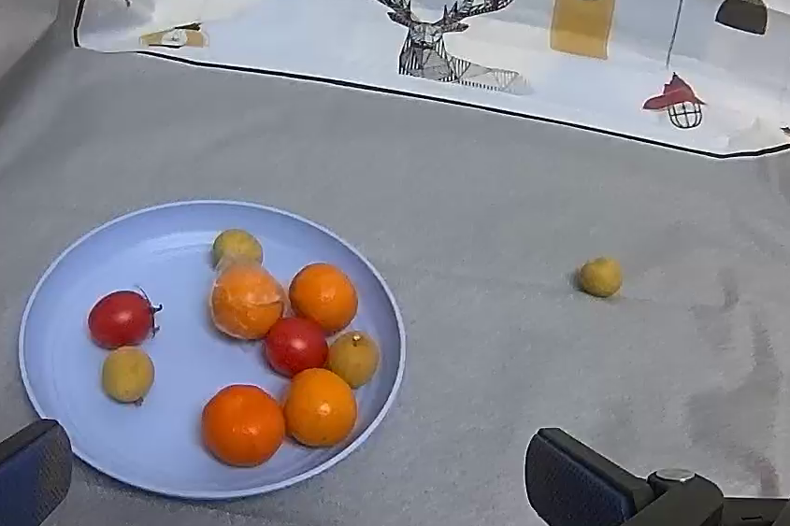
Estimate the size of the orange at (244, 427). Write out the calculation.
Physical size ≈ 3.7 cm
Opposite edges: (213, 396), (271, 454)
Size in the image = √((271 − 213)² + (454 − 396)²) = 82 px
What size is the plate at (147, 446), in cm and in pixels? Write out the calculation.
Physical size ≈ 19.1 cm
Opposite edges: (19, 350), (403, 350)
Size in the image = 403 − 19 = 384 px
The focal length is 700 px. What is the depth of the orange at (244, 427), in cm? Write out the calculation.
Distance = focal length × physical size ÷ size in the image = 700 × 3.7 ÷ 82 = 31.6 cm
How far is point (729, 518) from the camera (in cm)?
7.9
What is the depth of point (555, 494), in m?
0.114
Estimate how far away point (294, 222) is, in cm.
40.6
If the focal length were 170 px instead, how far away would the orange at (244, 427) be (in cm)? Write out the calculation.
Distance = focal length × physical size ÷ size in the image = 170 × 3.7 ÷ 82 = 7.7 cm
